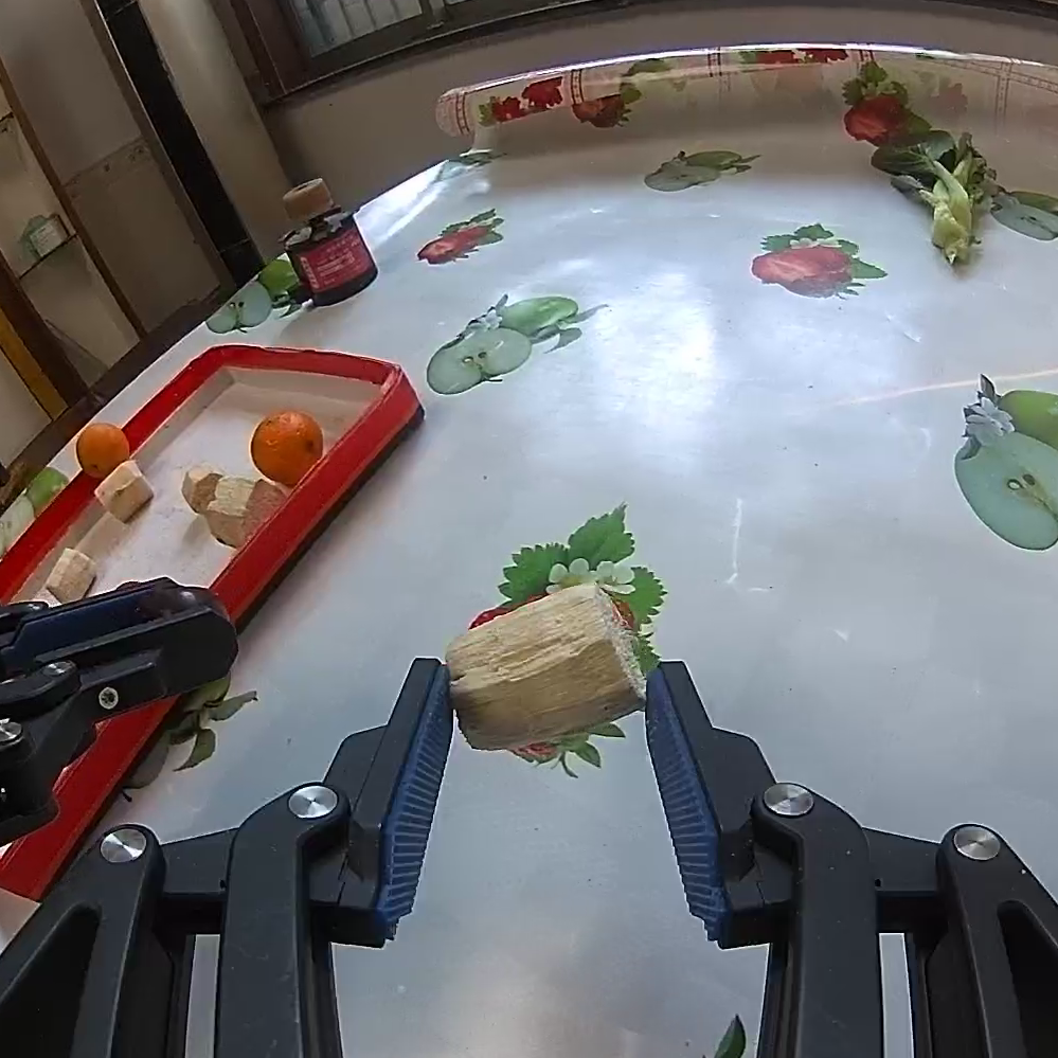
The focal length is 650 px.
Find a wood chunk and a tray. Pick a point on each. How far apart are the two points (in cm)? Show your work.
Wood chunk: at (554, 667), depth ≈ 11.7 cm
Tray: at (207, 409), depth ≈ 40.0 cm
Difference across the image ≈ 25.2 cm
Depth difference = 40.0 - 11.7 = 28.3 cm
Total distance = √(difference across the image² + depth difference²) = √(25.2² + 28.3²) = 37.9 cm
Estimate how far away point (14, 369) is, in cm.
155.2
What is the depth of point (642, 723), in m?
0.181
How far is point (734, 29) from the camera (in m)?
0.995
